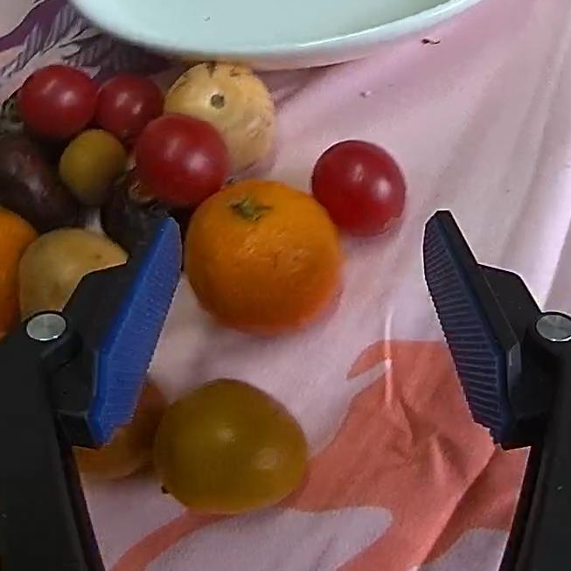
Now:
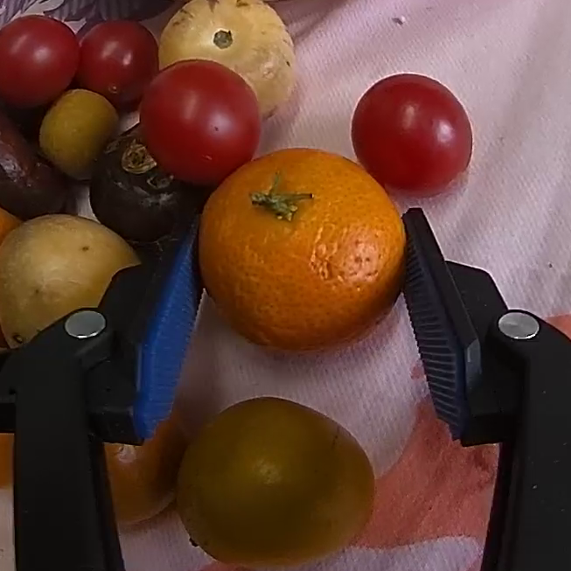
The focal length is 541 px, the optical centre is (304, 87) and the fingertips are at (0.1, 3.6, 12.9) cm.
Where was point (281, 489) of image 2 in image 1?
[238, 452]
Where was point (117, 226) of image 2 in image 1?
[121, 242]
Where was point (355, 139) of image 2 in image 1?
[312, 187]
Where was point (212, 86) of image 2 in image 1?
[193, 132]
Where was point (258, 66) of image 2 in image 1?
[243, 125]
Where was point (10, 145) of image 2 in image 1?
[37, 170]
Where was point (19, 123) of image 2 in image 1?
[45, 152]
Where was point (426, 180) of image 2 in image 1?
[365, 223]
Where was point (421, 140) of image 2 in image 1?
[364, 193]
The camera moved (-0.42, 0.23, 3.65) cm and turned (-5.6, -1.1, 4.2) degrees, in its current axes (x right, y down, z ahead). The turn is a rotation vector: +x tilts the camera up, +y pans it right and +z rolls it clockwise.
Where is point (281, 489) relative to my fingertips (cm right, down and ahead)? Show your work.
In image 1: (238, 452)
Lens distortion: too large to triangulate
Depth: about 7.4 cm
Right of the camera: about -0.4 cm
Down from the camera: about 6.9 cm
From the fingertips = (right, down, depth) - fingertips = (-0.4, 6.9, 7.4) - (0.1, 3.6, 12.9) = (-0.5, 3.3, -5.5) cm
Would closing now pinch that exact spot? no
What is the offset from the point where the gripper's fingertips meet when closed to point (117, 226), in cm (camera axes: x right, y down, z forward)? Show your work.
In image 1: (121, 242)
Lens distortion: significant, but it mostly cancels in the depth
With the camera's turn undone = (121, 242) rotated by (5.6, 1.1, -4.2) degrees = (146, 198)
Parallax in x = 146 - 117 = 29 px
Pixels from centre = 146 - 304 = -158 px
Depth = (focal length * move right - pixels from centre * move ahead) / parallax = (541 * (-0.42) - (-158) * 3.65) / 29 = (-227.22 - (-576.7)) / 29 = 349.48 / 29 = 12.1 cm
Right of the camera: about -4.5 cm
Down from the camera: about 3.3 cm
From the fingertips = (right, down, depth) - fingertips = (-4.5, 3.3, 12.1) - (0.1, 3.6, 12.9) = (-4.6, -0.3, -0.8) cm
Would closing now pinch that exact spot? maybe
